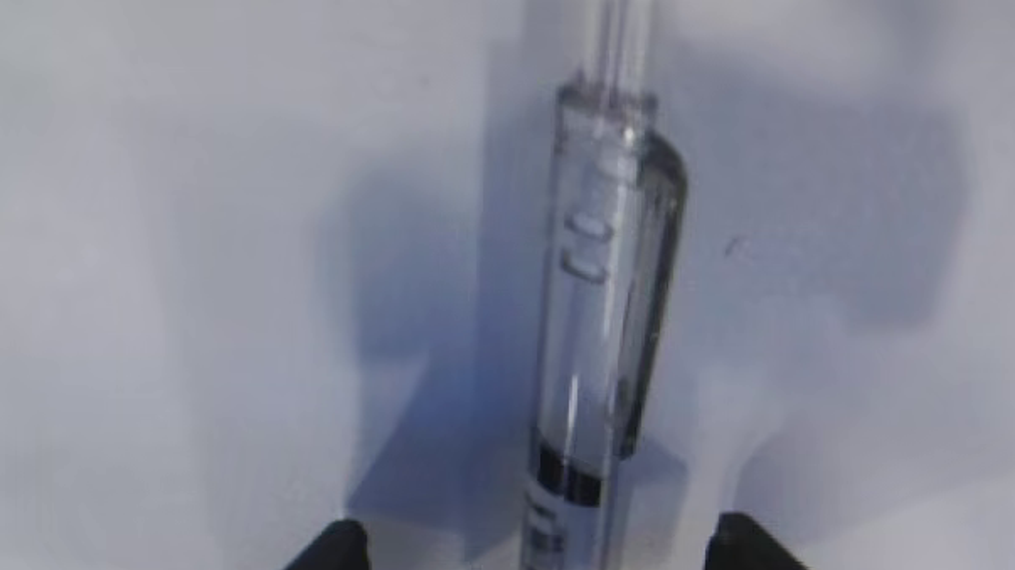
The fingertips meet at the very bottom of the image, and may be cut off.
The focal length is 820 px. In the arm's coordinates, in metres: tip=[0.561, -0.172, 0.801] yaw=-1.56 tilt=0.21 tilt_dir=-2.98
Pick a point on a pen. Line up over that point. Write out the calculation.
Pen: at (616, 197)
Going straight down, the gripper lands at: (533, 540)
Gap right in the image ≈ 0.009 m
Gap up in the image ≈ 0.054 m
Image right, in the arm's axes = (cos(yaw), sin(yaw)) = (cos(-1.56), sin(-1.56)) = (0.011, -1.000)
Image up, in the arm's axes = (-sin(yaw), cos(yaw)) = (1.000, 0.011)
Move = gap right * image right + gap up * image up = 0.009 * (0.011, -1.000) + 0.054 * (1.000, 0.011) = (0.054, -0.008) m
Goal = tip + move = (0.561, -0.172) + (0.054, -0.008) = (0.615, -0.180) m
Length of the move = sqrt(0.054^2 + (-0.008)^2) = 0.055 m
Already lined up (within 0.02 m)? 0.055 >= 0.02, so no
